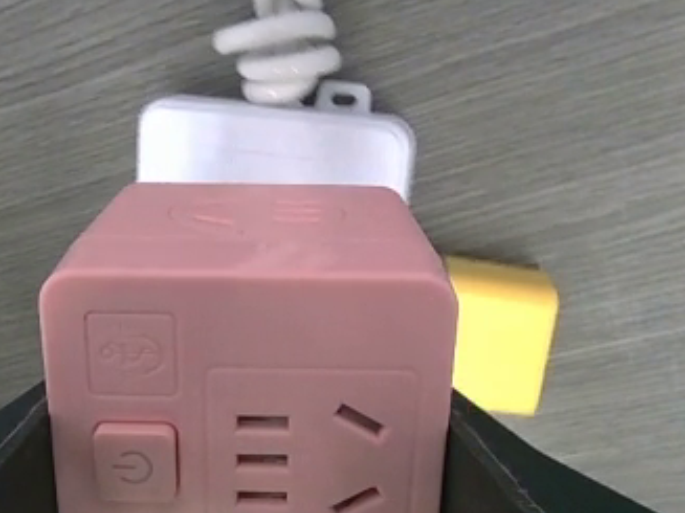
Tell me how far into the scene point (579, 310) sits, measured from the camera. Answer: 26.2 centimeters
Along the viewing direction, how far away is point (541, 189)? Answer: 25.5 centimeters
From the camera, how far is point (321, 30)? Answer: 23.6 centimeters
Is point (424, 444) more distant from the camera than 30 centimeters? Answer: No
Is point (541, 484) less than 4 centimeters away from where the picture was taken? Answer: No
